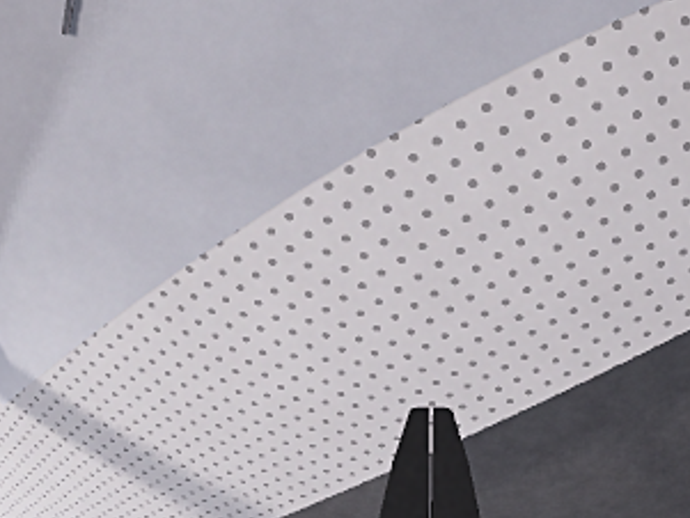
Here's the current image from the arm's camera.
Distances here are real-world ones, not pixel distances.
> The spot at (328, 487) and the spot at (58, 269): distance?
Taking depth into account, the spot at (328, 487) and the spot at (58, 269) are 246 millimeters apart.
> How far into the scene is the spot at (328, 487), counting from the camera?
The spot at (328, 487) appears at a camera distance of 425 millimeters.
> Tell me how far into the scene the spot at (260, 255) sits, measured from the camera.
From where the picture was taken, the spot at (260, 255) is about 312 millimeters away.
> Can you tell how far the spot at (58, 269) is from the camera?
The camera depth at the spot at (58, 269) is 335 millimeters.
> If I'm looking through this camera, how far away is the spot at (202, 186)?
The spot at (202, 186) appears at a camera distance of 292 millimeters.
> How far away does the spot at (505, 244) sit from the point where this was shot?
The photo places the spot at (505, 244) at a depth of 287 millimeters.
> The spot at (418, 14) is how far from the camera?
From the look of it, the spot at (418, 14) is 231 millimeters from the camera.
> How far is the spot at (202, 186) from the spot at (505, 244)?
In the real scene, the spot at (202, 186) and the spot at (505, 244) are separated by 150 millimeters, point to point.
